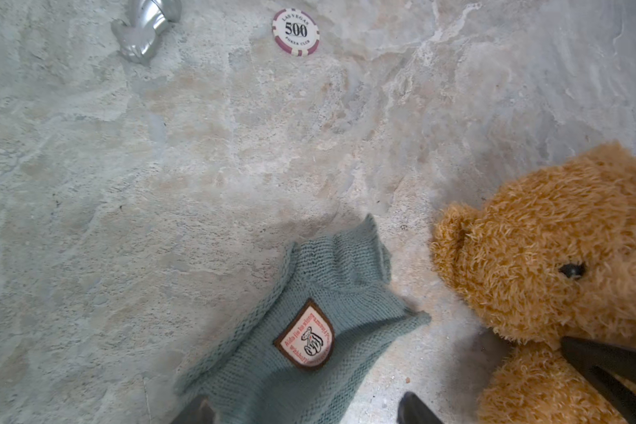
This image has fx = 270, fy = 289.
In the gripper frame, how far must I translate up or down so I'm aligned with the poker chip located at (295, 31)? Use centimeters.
14 cm up
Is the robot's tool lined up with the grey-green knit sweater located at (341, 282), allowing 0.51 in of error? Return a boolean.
False
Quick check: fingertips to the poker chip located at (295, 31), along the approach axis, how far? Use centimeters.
Approx. 22 cm
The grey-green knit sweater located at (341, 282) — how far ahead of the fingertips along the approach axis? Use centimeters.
Approx. 8 cm
